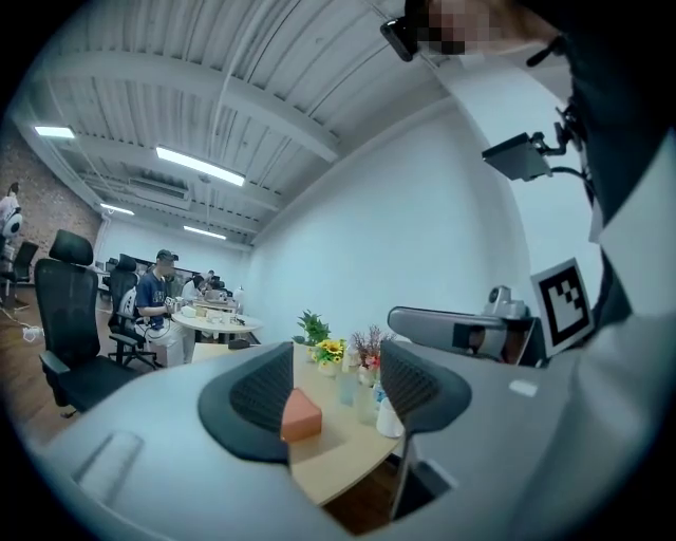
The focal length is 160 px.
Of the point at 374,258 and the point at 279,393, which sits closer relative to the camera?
the point at 279,393

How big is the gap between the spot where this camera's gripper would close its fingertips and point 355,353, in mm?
579

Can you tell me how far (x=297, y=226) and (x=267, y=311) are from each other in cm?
175.1

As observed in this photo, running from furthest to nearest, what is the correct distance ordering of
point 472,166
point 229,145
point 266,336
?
point 266,336
point 229,145
point 472,166

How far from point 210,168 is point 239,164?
3.243 ft

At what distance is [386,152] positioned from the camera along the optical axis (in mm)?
1377

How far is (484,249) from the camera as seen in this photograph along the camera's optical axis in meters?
0.748

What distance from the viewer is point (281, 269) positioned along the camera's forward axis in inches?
107.31

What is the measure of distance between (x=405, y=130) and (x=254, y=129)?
1.866 m

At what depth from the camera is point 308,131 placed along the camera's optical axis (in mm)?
1441

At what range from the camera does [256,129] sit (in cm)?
156.4

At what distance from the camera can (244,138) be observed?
1.686 metres

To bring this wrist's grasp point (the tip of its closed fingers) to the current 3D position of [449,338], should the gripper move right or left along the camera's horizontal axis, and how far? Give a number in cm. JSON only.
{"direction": "right", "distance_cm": 8.1}

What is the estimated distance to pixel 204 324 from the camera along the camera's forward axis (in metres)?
1.132

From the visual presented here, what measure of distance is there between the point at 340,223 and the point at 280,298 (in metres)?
1.663

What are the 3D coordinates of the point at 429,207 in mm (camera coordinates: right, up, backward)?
(673, 441, -1032)

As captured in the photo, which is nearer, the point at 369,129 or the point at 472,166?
the point at 472,166

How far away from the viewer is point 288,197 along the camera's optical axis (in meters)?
2.882

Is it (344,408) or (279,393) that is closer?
(279,393)

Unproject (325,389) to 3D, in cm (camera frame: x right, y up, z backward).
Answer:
(-4.8, -51.0, -56.9)

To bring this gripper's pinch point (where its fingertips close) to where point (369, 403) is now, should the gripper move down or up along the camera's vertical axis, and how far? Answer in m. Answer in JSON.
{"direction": "down", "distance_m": 0.367}

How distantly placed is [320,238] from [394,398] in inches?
78.08

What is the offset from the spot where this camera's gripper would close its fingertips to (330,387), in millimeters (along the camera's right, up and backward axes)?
(-40, -462, -480)

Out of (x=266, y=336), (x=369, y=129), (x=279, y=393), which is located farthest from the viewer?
(x=266, y=336)

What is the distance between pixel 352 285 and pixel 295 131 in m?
1.758

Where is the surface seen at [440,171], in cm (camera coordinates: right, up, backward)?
(78.6, 73.0, -97.4)

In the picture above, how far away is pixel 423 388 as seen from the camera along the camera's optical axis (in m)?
0.052
